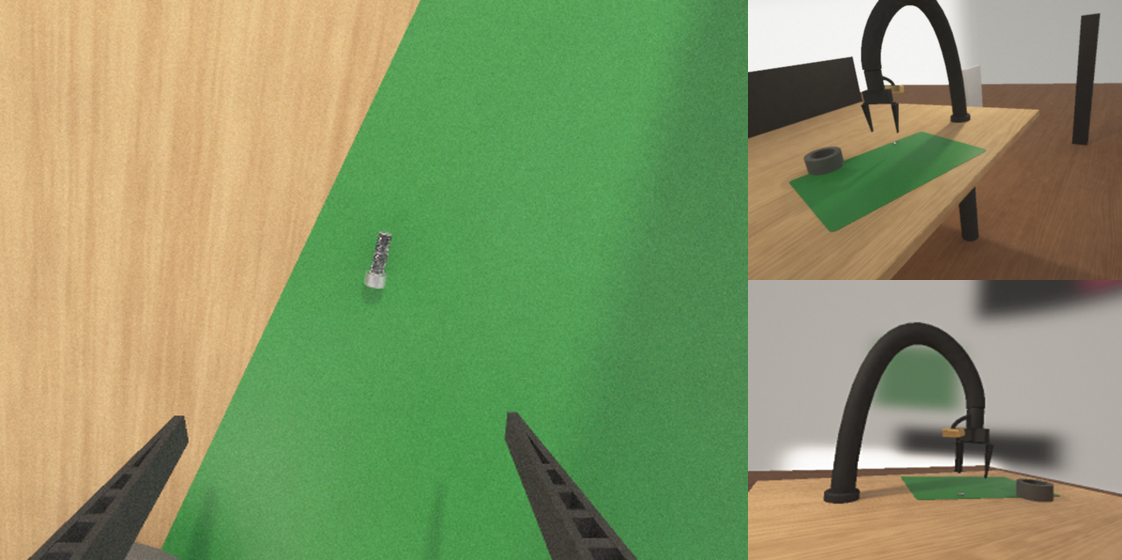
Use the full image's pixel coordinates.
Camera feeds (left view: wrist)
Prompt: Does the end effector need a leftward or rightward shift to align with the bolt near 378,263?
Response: Right

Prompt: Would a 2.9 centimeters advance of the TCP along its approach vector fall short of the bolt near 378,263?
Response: Yes

